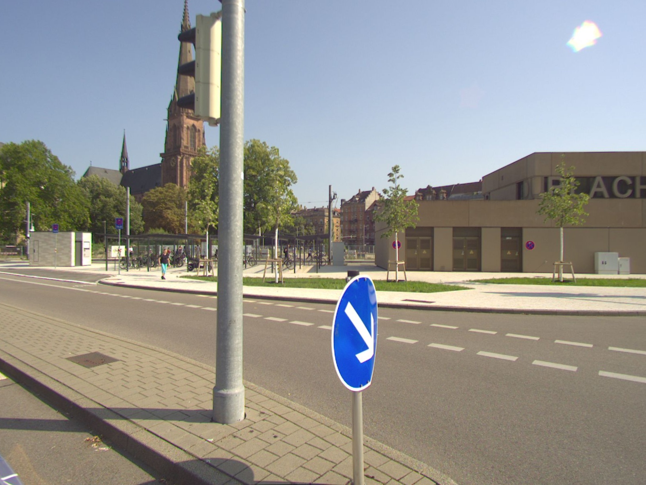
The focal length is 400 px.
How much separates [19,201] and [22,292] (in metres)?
66.7

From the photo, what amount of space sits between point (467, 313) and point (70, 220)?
8123 centimetres

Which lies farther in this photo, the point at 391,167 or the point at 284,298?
the point at 391,167

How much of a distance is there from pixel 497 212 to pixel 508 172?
17.5ft

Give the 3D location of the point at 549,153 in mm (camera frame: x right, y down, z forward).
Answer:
(14357, -5484, 26636)

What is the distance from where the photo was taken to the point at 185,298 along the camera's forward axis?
12121 millimetres

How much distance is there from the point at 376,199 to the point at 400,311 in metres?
10.7

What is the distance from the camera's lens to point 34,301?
34.7ft

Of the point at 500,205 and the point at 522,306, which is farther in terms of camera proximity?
the point at 500,205

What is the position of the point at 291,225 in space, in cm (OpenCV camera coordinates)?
(-146, -75, 1833)

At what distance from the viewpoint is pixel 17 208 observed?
64833 mm

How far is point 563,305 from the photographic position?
36.5 ft

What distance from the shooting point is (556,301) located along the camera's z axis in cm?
1213

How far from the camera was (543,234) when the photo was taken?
26.4 metres

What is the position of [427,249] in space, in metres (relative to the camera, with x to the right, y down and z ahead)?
(6.81, 0.47, 26.95)

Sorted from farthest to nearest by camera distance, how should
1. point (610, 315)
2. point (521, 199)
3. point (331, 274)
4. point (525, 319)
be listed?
point (521, 199) > point (331, 274) > point (610, 315) > point (525, 319)

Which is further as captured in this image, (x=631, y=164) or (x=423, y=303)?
(x=631, y=164)

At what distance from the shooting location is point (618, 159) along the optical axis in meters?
26.4

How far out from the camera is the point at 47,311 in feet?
28.6

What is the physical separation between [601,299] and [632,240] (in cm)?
1735

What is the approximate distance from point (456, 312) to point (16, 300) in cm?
1190

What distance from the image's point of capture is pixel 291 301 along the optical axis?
1169 centimetres

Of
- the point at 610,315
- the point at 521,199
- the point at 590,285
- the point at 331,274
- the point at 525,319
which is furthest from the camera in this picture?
the point at 521,199
